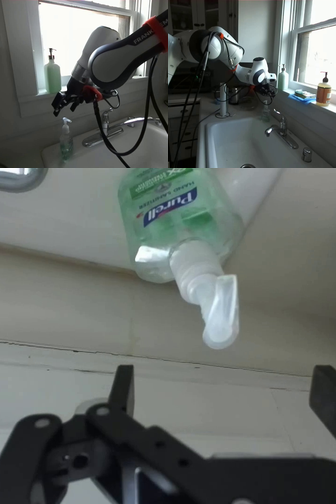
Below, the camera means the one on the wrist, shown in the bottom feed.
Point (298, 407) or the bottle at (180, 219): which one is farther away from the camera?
point (298, 407)

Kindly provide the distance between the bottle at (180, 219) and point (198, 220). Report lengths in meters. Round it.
0.01 meters

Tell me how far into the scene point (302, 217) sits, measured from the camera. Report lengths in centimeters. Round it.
33 centimeters

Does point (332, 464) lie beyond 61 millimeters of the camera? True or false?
true

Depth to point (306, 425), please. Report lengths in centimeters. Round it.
36 centimeters

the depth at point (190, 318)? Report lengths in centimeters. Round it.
35 centimeters

